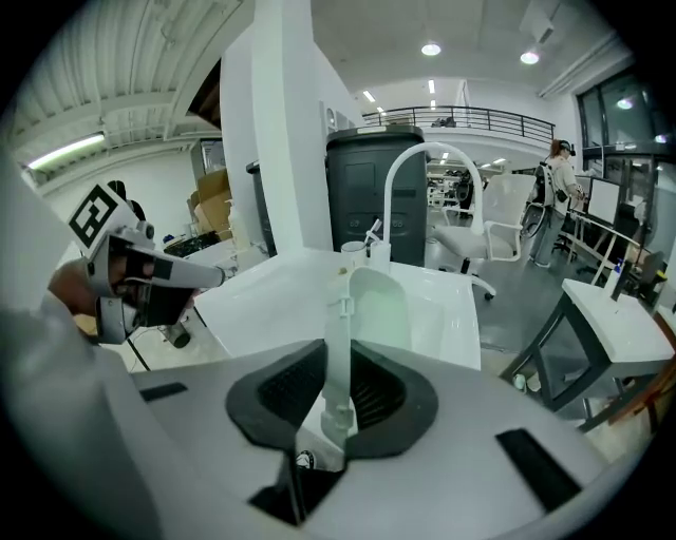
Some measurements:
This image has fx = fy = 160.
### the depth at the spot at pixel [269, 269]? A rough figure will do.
Approximately 59cm.

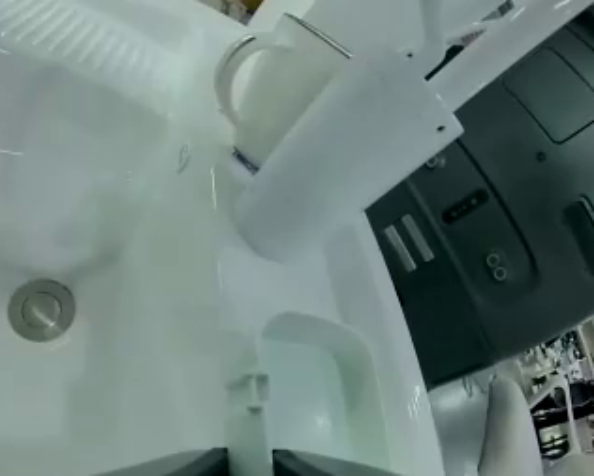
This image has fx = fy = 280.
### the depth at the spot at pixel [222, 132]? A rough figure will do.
Approximately 22cm.

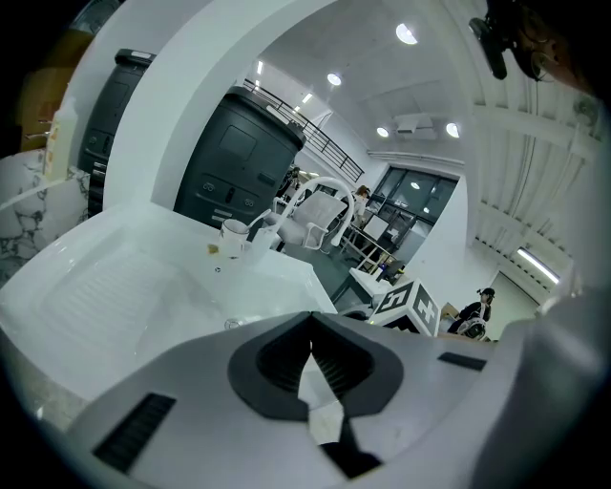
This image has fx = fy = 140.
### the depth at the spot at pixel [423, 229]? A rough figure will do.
Approximately 421cm.

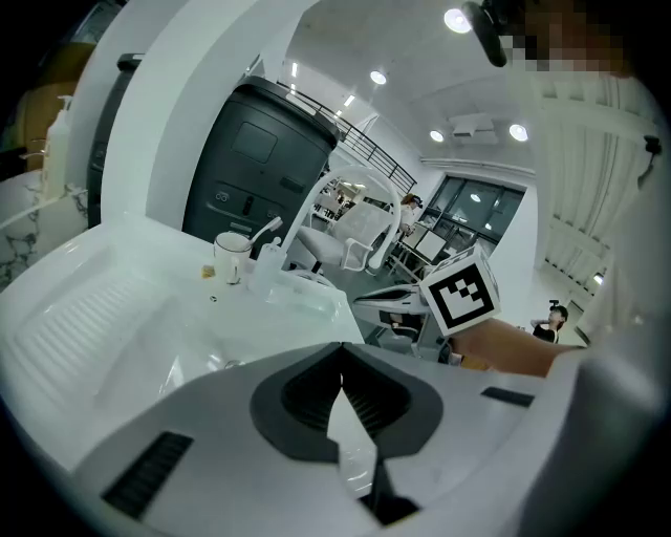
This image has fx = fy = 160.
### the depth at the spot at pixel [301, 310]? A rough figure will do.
Approximately 38cm.

